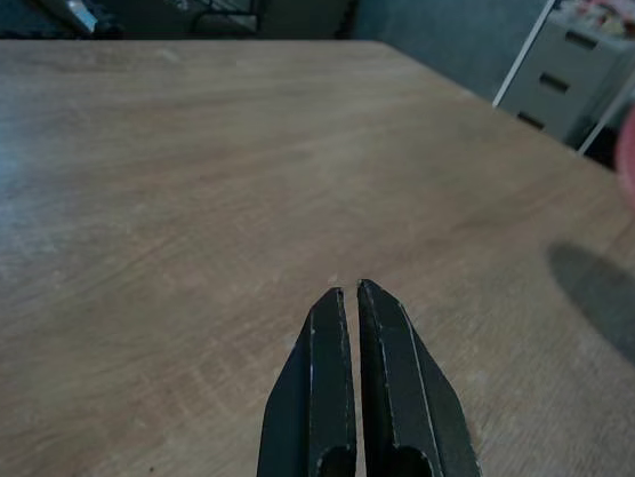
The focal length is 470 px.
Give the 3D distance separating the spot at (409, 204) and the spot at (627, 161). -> roughly 0.162 meters
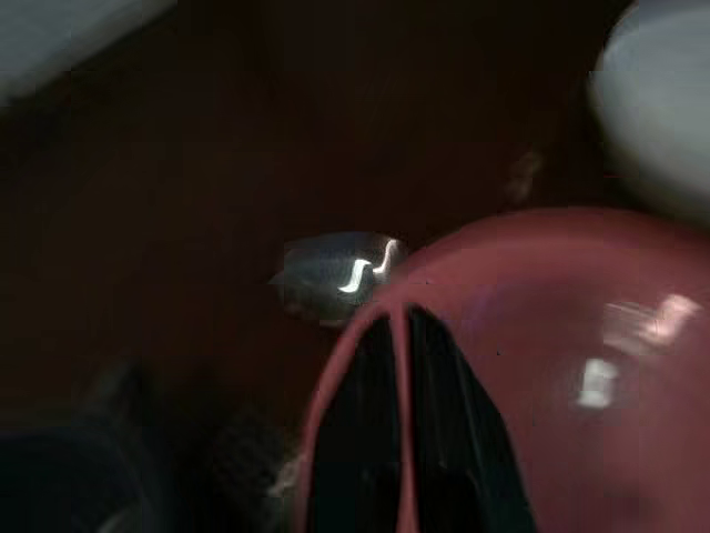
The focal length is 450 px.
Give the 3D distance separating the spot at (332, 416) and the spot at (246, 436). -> roughly 0.142 meters
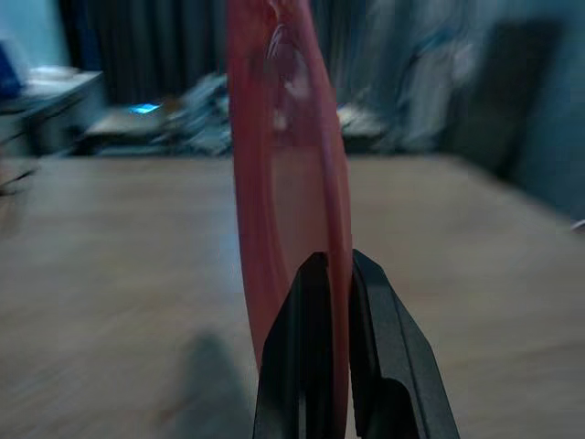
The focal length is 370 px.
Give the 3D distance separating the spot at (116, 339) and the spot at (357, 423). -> roughly 0.269 meters
